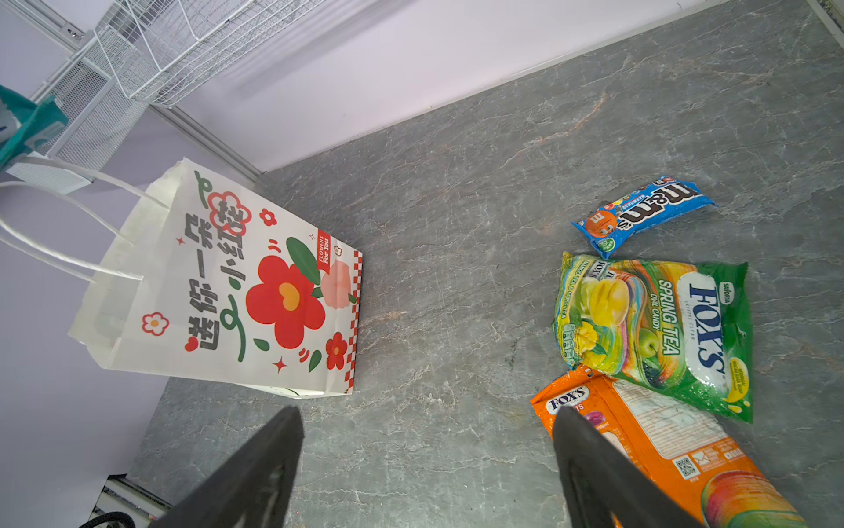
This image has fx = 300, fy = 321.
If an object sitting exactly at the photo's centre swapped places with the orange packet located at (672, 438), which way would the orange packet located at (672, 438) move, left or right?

Left

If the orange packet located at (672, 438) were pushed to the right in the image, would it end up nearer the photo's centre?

No

